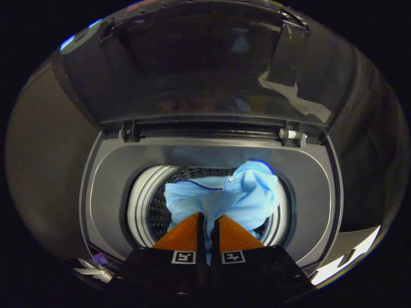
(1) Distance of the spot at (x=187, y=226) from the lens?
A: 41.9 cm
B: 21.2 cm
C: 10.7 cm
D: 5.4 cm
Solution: C
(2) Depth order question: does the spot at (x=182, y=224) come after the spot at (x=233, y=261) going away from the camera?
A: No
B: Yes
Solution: B
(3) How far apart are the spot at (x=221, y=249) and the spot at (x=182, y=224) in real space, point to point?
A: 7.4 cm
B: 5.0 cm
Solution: B
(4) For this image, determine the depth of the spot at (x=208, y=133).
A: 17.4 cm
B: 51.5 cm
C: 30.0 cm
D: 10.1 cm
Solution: A
